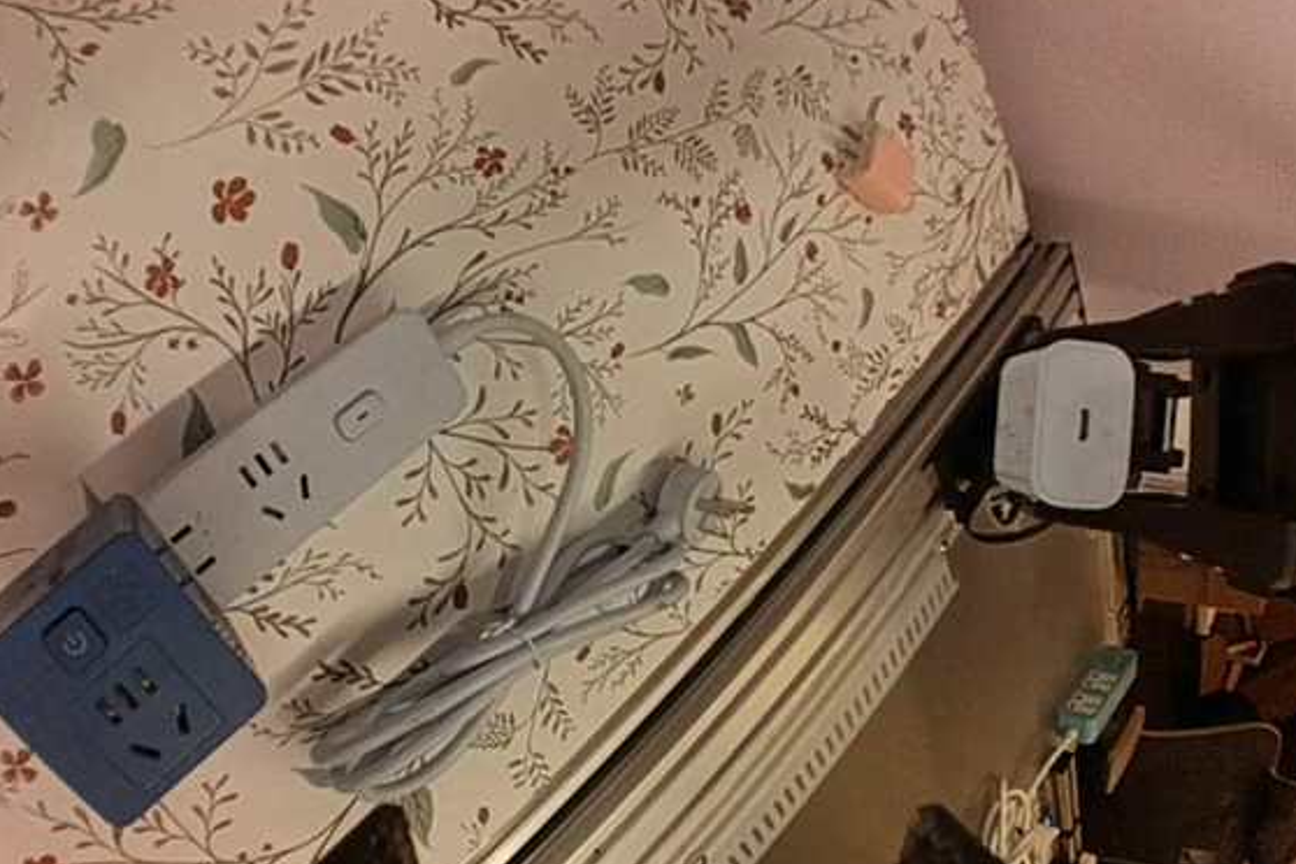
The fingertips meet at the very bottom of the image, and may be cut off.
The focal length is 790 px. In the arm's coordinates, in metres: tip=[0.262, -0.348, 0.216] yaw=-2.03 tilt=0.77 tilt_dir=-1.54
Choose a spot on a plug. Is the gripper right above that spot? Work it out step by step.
Plug: at (690, 500)
Where the gripper would land: (282, 562)
Error right in the image ≈ 0.178 m
Error up in the image ≈ 0.002 m
Image right, in the arm's axes = (cos(yaw), sin(yaw)) = (cos(-2.03), sin(-2.03)) = (-0.443, -0.896)
Image up, in the arm's axes = (-sin(yaw), cos(yaw)) = (0.896, -0.443)
Move = error right * image right + error up * image up = 0.178 * (-0.443, -0.896) + 0.002 * (0.896, -0.443) = (-0.077, -0.160) m
Target = tip + move = (0.262, -0.348) + (-0.077, -0.160) = (0.185, -0.508) m
Length of the move = sqrt((-0.077)^2 + (-0.160)^2) = 0.178 m
Lined up (within 0.02 m)? 0.178 >= 0.02, so no
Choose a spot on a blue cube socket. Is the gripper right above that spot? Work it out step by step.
Blue cube socket: at (112, 665)
Where the gripper would land: (282, 562)
Error right in the image ≈ -0.060 m
Error up in the image ≈ -0.006 m
Image right, in the arm's axes = (cos(yaw), sin(yaw)) = (cos(-2.03), sin(-2.03)) = (-0.443, -0.896)
Image up, in the arm's axes = (-sin(yaw), cos(yaw)) = (0.896, -0.443)
Move = error right * image right + error up * image up = -0.060 * (-0.443, -0.896) + (-0.006) * (0.896, -0.443) = (0.021, 0.056) m
Target = tip + move = (0.262, -0.348) + (0.021, 0.056) = (0.283, -0.292) m
Length of the move = sqrt(0.021^2 + 0.056^2) = 0.060 m
Lined up (within 0.02 m)? 0.060 >= 0.02, so no
